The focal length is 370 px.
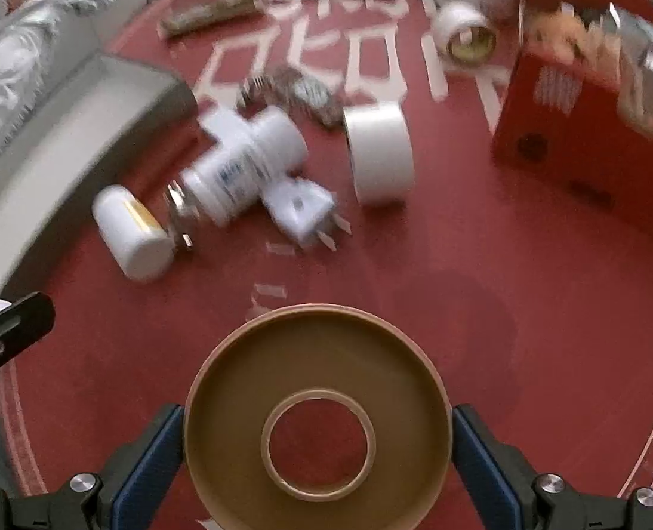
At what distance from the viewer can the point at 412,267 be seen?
7.72 inches

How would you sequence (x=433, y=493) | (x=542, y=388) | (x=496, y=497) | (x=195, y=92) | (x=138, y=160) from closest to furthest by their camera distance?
(x=496, y=497), (x=433, y=493), (x=542, y=388), (x=138, y=160), (x=195, y=92)

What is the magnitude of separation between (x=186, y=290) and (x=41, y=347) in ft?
0.45

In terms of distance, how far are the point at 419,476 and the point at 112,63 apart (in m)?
0.44

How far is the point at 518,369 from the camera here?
0.546 ft

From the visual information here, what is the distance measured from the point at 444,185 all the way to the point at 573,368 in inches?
5.13

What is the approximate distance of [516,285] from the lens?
0.18m

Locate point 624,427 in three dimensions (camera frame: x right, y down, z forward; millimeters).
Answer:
(171, 84, 142)

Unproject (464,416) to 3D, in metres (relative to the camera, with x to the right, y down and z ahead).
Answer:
(0.041, 0.044, 0.097)

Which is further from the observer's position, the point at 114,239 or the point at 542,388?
the point at 114,239

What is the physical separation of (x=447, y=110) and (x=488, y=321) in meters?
0.15

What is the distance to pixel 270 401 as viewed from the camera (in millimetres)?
107

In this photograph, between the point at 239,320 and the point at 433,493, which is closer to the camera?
the point at 433,493

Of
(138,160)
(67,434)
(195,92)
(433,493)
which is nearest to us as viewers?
(433,493)

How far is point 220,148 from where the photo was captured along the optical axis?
19.9 centimetres

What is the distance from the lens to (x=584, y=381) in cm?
15.7

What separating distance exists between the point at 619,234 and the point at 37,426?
0.43 metres

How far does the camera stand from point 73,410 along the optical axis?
188 millimetres

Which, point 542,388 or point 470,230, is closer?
point 542,388

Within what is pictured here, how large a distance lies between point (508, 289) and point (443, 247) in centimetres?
4.4

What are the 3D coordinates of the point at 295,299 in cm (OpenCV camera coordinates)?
(-1.7, 1.8, 19.8)

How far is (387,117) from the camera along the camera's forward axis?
0.17 m

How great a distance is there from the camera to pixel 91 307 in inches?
8.50
